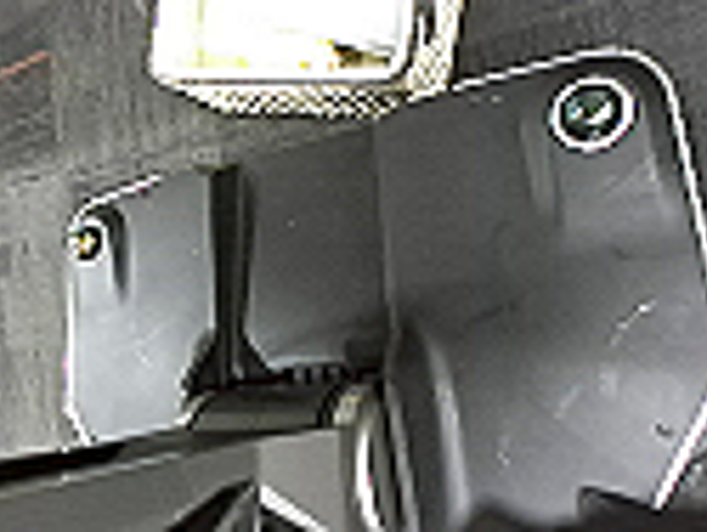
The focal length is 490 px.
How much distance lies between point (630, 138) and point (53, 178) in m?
1.035

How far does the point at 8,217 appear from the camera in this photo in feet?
3.431

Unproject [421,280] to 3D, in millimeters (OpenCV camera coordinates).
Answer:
(56, 12, 414)

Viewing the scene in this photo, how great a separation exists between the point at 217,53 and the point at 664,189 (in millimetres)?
580

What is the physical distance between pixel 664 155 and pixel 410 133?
19.0 centimetres

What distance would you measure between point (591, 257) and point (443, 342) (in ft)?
0.412

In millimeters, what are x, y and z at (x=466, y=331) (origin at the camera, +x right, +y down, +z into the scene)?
(90, 52, 397)

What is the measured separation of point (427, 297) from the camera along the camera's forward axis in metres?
0.411

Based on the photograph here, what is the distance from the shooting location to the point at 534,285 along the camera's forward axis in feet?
1.247

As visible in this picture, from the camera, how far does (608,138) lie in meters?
0.366

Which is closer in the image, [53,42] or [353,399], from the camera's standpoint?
[353,399]

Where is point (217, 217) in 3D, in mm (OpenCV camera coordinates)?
(-145, -51, 523)

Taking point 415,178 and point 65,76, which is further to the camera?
point 65,76

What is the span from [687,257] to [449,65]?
425mm

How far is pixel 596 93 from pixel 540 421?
9.70 inches

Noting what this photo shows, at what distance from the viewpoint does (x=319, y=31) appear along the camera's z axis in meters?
0.599

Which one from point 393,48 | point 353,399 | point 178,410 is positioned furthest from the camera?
point 393,48

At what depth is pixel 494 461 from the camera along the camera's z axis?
38.4cm

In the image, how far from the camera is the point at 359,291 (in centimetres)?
46.9

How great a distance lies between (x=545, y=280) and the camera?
377 mm

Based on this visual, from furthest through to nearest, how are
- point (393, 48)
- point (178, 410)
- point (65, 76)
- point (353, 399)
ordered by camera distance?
1. point (65, 76)
2. point (393, 48)
3. point (178, 410)
4. point (353, 399)

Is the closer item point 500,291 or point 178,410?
point 500,291

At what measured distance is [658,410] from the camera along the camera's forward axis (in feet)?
1.136
